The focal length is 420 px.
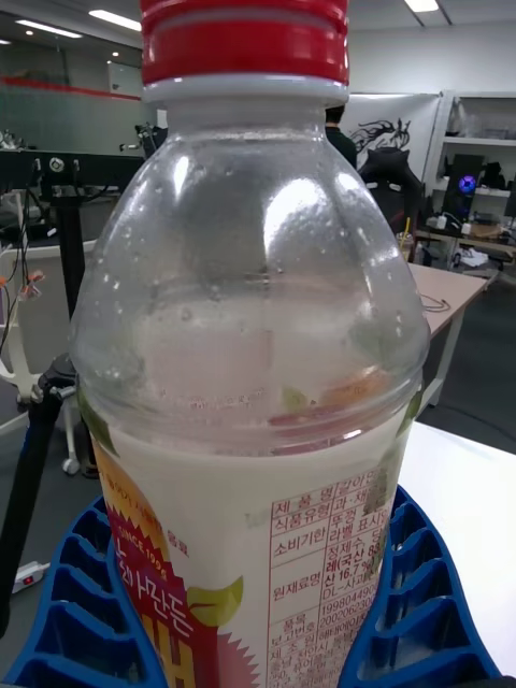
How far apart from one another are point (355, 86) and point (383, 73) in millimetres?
398

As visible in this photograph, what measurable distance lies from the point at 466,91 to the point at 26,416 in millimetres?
6107

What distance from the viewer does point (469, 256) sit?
16.819 ft

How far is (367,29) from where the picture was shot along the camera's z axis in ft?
18.691

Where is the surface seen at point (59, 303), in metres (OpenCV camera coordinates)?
(-0.742, -0.160, 1.589)

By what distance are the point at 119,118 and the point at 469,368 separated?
6728mm

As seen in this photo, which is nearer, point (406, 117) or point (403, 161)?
point (403, 161)

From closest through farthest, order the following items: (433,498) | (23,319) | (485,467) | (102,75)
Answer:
(433,498) < (485,467) < (23,319) < (102,75)

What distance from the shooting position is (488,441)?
2.156m

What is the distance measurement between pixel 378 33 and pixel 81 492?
6679 mm

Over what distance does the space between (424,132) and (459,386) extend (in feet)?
12.504

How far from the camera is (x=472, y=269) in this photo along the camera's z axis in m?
4.911

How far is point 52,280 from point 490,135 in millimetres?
5772

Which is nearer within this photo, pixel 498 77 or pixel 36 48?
pixel 498 77

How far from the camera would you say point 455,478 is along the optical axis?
0.657m

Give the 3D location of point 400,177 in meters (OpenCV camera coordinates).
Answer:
(0.956, -1.114, 2.778)

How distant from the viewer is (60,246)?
1.916ft

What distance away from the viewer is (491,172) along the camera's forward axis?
533.2 centimetres

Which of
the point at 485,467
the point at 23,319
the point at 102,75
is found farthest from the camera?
the point at 102,75

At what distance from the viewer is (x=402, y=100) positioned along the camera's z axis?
5.005m

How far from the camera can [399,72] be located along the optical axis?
222.77 inches

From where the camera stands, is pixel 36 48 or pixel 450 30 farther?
pixel 36 48

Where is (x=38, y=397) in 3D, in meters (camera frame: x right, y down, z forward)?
(-0.329, 0.077, 0.633)
